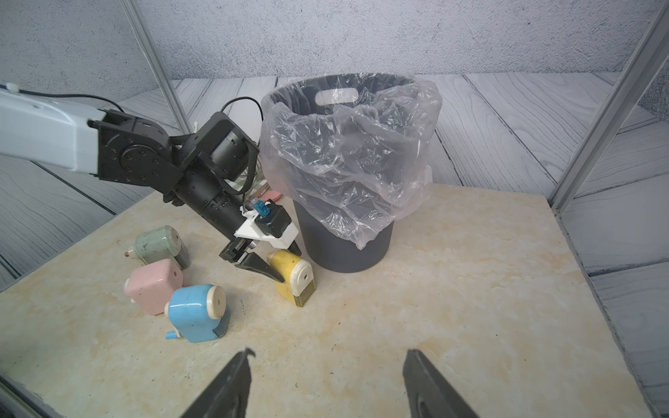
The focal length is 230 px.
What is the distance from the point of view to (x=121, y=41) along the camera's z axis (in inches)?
26.42

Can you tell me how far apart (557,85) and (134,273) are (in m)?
0.863

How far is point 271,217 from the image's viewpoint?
0.904 ft

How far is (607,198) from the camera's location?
0.460 m

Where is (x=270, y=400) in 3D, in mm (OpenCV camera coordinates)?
(-80, 223, 316)

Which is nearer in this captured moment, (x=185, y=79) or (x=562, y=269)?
(x=562, y=269)

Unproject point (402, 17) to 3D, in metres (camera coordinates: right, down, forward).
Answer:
(0.154, -0.407, 0.498)

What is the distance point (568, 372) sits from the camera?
0.310 meters

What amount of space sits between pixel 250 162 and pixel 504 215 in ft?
1.795

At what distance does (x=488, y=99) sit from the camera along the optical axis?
52.5 cm

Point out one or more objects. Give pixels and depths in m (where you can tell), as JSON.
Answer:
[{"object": "clear plastic bag", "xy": [347, 145]}, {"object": "green sharpener", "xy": [161, 244], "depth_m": 0.444}, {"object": "pink sharpener", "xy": [153, 286], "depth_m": 0.381}, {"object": "yellow sharpener", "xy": [293, 275], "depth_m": 0.356}, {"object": "dark bin", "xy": [347, 249]}, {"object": "worktop", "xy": [452, 289], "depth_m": 0.409}]

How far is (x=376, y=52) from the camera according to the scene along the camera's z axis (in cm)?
55.0

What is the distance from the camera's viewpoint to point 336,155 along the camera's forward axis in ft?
0.813

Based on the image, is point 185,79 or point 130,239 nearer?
point 130,239

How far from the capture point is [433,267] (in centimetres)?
44.3

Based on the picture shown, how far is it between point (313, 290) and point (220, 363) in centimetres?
17.5

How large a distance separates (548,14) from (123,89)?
1045 mm
